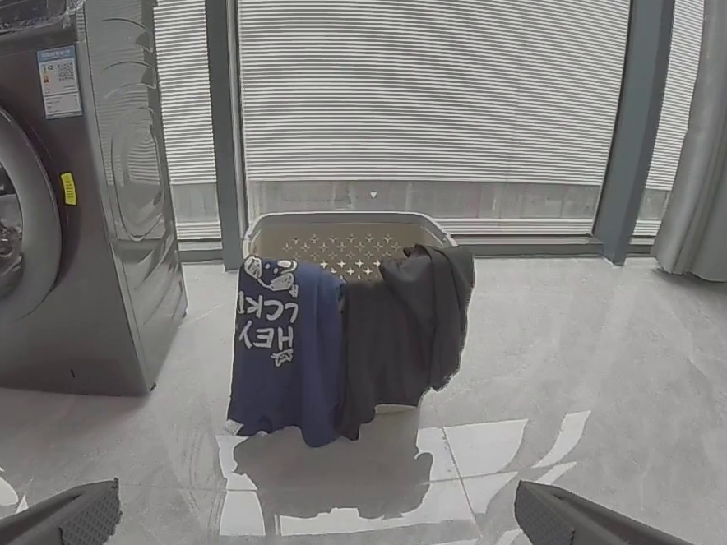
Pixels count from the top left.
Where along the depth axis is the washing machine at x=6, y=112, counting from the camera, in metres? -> 0.570 m
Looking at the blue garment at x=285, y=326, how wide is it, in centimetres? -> 17.9 cm
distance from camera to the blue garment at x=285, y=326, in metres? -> 0.694 m
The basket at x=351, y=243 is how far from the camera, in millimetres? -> 934 mm
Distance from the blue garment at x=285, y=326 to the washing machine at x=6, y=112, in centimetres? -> 57.4 cm
